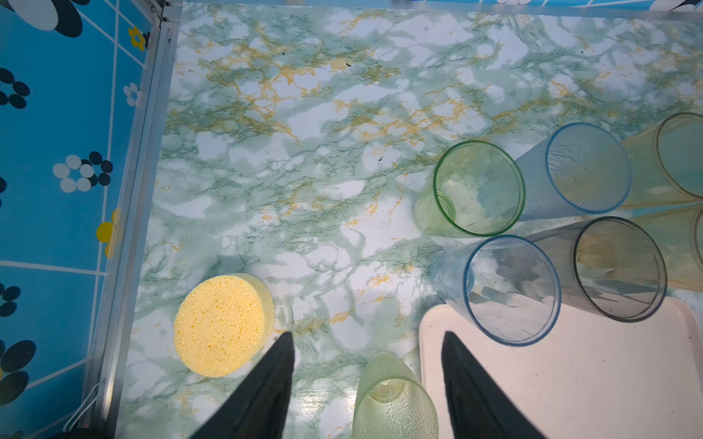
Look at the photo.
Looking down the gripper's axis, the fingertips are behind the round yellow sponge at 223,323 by 0.136 metres.
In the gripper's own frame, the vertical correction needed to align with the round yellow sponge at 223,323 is 0.155 metres down.
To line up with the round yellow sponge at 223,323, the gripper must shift left.
